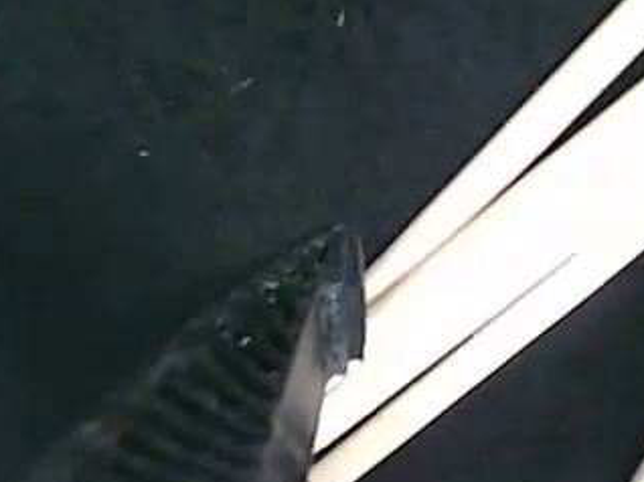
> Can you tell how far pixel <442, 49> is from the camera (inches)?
4.4 inches
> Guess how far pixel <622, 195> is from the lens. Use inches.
4.6 inches
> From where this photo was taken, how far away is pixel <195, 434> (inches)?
3.8 inches
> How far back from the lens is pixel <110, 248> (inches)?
5.1 inches
